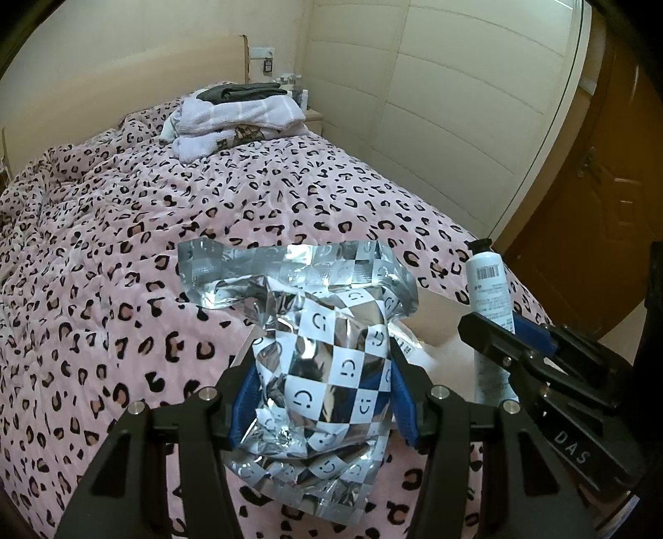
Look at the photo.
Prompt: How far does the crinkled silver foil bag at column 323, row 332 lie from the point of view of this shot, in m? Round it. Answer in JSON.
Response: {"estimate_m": 0.09}

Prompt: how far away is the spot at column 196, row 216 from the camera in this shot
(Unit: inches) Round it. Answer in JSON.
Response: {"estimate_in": 19}

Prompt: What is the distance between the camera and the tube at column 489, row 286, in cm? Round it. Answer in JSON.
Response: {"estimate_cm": 12}

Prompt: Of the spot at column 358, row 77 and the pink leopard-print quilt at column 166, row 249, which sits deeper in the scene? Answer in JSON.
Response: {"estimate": "spot at column 358, row 77"}

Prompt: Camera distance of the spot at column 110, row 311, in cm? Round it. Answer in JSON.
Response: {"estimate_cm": 32}

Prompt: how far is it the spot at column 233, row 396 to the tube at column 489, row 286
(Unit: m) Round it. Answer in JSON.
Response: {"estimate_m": 0.14}

